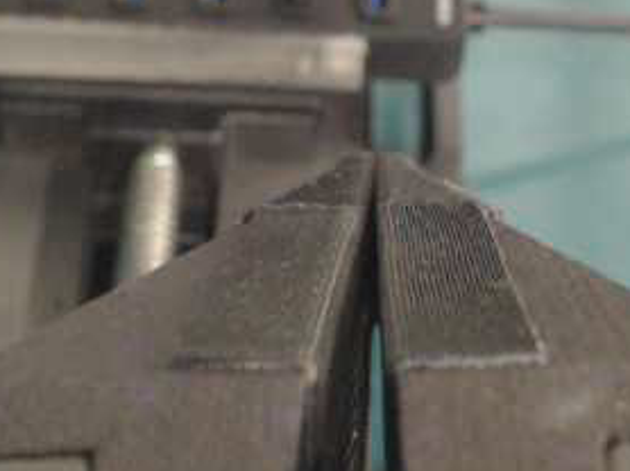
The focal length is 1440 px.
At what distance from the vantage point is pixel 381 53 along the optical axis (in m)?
0.364

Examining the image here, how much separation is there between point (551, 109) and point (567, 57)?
20 mm

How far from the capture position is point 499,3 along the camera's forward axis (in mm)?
431

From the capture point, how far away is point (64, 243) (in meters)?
0.360

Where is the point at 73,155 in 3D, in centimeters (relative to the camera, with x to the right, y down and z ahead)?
(-6.1, -2.0, 36.7)

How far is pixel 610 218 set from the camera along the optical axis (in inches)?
15.57

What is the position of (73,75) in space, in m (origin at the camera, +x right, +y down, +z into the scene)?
(-0.058, -0.038, 0.349)

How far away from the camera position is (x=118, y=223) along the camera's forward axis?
368 millimetres

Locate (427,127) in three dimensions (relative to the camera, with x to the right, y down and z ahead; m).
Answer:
(0.032, -0.030, 0.406)

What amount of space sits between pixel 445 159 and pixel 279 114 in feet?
0.200

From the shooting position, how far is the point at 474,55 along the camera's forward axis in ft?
1.380

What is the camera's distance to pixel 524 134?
0.408 meters

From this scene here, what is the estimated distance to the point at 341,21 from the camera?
1.178 ft

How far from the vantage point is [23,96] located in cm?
35.5
